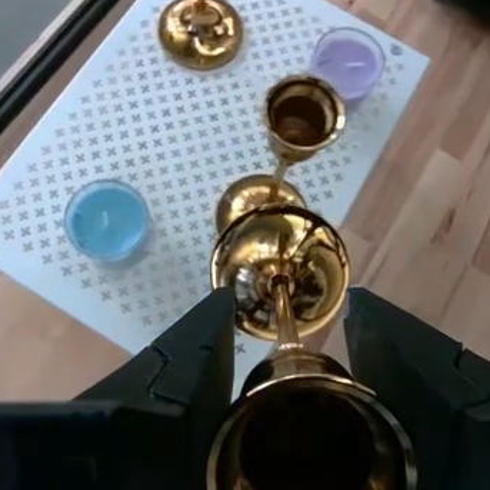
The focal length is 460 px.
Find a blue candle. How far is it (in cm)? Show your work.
Location: (106, 220)
Opposite edges: (67, 207), (147, 234)
Apparent span = √((147 - 67)² + (234 - 207)²) = 84 px
Actual span ≈ 5.2 cm
Depth = focal length × actual span / apparent span = 460 × 5.2 / 84 = 28.5 cm
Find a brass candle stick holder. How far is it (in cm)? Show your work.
Location: (202, 26)
Opposite edges: (172, 58), (229, 4)
Apparent span = √((229 - 172)² + (58 - 4)²) = 79 px
Actual span ≈ 6.3 cm
Depth = focal length × actual span / apparent span = 460 × 6.3 / 79 = 36.7 cm
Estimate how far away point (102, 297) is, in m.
0.313
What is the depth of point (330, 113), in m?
0.184
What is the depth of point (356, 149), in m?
0.354
